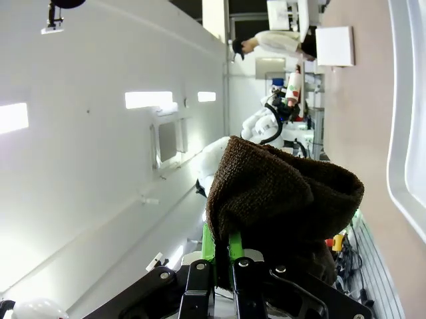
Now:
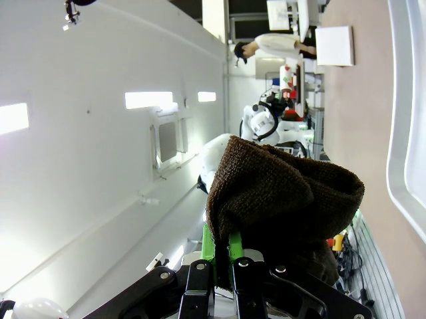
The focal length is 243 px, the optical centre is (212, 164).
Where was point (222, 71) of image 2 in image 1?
[222, 71]
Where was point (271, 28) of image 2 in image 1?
[271, 28]
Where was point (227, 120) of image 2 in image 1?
[227, 120]
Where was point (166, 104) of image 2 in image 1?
[166, 103]
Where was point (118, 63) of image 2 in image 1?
[118, 63]
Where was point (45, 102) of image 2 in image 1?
[45, 101]
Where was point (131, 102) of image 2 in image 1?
[131, 102]
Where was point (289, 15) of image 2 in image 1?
[289, 15]
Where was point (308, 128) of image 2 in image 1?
[308, 128]
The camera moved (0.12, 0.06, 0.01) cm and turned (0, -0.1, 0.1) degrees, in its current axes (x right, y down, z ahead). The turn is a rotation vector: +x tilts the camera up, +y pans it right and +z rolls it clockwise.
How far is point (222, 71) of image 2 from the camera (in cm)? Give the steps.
Same point in image 1: (222, 71)
Lens distortion: too large to triangulate
Estimated depth ≈ 540.5 cm
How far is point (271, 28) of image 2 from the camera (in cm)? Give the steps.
Same point in image 1: (271, 28)
Lens distortion: too large to triangulate
Estimated depth ≈ 451.5 cm
